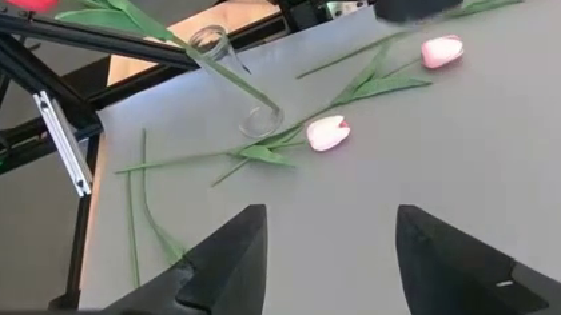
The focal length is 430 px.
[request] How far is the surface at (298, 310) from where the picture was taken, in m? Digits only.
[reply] 0.406
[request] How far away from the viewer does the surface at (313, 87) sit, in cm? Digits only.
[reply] 54.2
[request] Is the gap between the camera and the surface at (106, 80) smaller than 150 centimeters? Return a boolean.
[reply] True
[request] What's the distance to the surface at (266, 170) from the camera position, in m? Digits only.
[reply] 0.507
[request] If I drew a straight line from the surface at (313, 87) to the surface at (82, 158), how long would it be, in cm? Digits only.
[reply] 34.2
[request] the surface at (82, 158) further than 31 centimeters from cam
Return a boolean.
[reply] True
